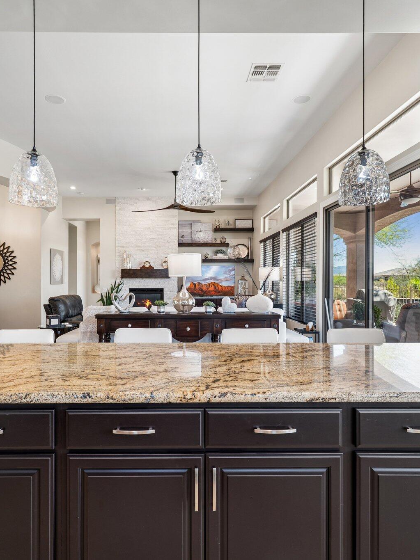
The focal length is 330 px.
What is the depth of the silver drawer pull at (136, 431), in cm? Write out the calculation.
Edges: (112, 431), (155, 431)
Physical size ≈ 17.2 cm
Apparent size = 155 - 112 = 43 px
Depth = focal length * physical size / apparent size = 330 * 17.2 / 43 = 132.0 cm
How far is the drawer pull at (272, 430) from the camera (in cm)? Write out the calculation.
Edges: (253, 430), (296, 430)
Physical size ≈ 17.1 cm
Apparent size = 296 - 253 = 43 px
Depth = focal length * physical size / apparent size = 330 * 17.1 / 43 = 131.2 cm
